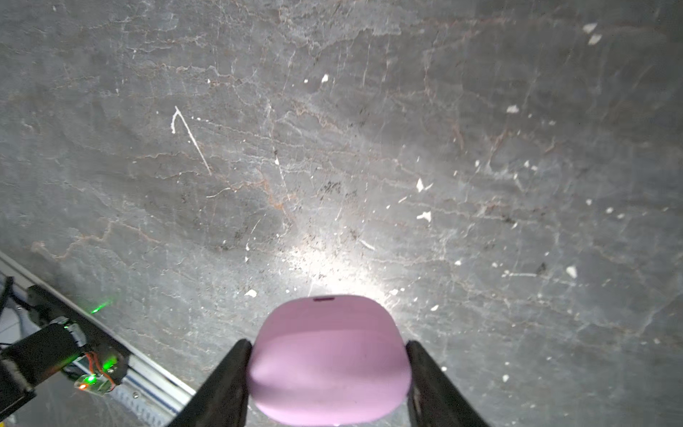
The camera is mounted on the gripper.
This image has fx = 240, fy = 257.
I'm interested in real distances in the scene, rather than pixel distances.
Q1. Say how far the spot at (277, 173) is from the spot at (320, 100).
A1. 7.3 cm.

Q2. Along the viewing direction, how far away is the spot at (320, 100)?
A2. 20.1 cm.

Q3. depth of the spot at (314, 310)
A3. 9.0 cm.

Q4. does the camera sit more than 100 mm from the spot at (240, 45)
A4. Yes.

